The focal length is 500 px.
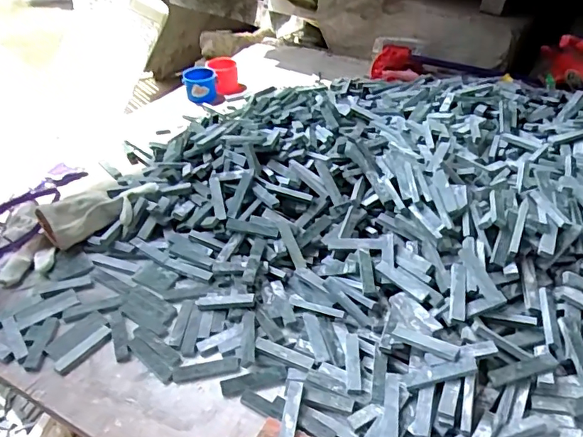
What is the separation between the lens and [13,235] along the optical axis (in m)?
0.58

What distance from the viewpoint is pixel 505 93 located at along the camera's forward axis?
2.549 ft

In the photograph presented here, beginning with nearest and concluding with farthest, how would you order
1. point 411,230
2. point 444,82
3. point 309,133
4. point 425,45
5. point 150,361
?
point 150,361 → point 411,230 → point 309,133 → point 444,82 → point 425,45

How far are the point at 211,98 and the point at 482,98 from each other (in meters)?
0.46

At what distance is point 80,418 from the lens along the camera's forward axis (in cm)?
46.1

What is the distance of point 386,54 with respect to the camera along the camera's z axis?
0.95 metres

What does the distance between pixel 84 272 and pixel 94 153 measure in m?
1.19

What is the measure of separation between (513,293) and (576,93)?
1.497ft

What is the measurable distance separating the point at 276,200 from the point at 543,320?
0.32 metres

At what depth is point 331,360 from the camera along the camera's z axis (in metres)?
0.49

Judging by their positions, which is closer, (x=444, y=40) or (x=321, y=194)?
(x=321, y=194)

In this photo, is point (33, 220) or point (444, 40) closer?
point (33, 220)

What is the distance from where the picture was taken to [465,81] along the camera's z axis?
32.26 inches

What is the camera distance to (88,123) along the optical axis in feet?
5.76

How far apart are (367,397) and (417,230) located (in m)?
0.19

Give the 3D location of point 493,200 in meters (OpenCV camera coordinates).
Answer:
(0.222, -0.020, 0.551)

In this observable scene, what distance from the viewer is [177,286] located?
1.878 feet

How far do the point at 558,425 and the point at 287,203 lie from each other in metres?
0.36

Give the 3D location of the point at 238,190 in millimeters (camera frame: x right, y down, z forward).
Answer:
(-66, -35, 624)

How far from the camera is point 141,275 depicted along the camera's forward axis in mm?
577

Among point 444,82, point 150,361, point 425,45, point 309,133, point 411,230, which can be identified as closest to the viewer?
point 150,361

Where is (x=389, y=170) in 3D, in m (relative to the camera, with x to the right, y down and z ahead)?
(0.117, -0.057, 0.598)

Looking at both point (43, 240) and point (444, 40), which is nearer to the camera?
point (43, 240)
